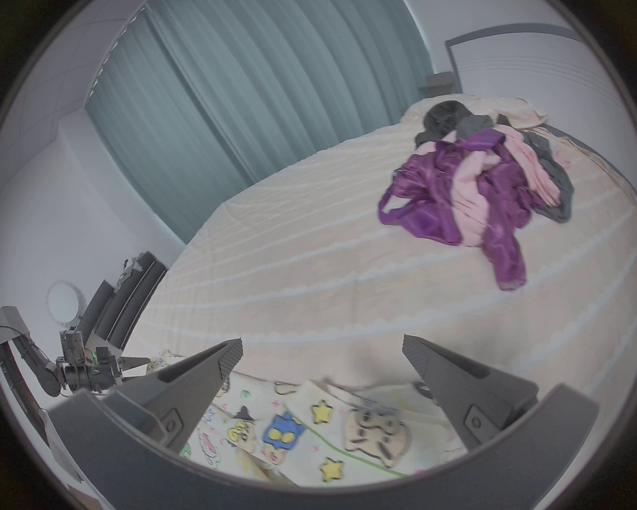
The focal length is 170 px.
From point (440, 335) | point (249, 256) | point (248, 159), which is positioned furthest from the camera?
point (248, 159)

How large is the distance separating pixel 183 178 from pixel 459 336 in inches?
86.14

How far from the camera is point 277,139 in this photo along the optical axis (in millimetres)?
1199

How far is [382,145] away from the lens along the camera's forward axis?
0.59 meters

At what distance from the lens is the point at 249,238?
0.51 metres

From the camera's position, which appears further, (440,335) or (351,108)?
(351,108)

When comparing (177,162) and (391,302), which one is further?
(177,162)

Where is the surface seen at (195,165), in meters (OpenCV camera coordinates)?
(-1.193, -0.868, 1.334)

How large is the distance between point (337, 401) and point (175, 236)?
2.67m

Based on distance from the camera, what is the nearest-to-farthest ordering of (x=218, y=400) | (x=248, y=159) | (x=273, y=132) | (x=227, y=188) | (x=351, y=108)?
(x=218, y=400), (x=351, y=108), (x=273, y=132), (x=248, y=159), (x=227, y=188)

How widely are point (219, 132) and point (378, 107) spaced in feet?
4.25

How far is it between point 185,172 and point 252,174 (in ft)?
2.48

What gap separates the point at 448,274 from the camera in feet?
0.59

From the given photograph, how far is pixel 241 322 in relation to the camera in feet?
0.89

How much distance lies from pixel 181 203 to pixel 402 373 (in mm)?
2335

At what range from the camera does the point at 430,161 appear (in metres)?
0.26

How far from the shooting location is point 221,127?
1109mm

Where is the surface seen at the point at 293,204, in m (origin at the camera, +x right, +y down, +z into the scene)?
(-0.079, -0.162, 0.536)

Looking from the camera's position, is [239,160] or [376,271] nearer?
[376,271]

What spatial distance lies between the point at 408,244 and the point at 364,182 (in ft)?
0.86

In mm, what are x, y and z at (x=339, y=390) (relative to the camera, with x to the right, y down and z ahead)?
(21, 133, 142)

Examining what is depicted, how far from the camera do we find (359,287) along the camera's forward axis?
22.6 cm

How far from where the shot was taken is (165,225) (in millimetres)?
1773
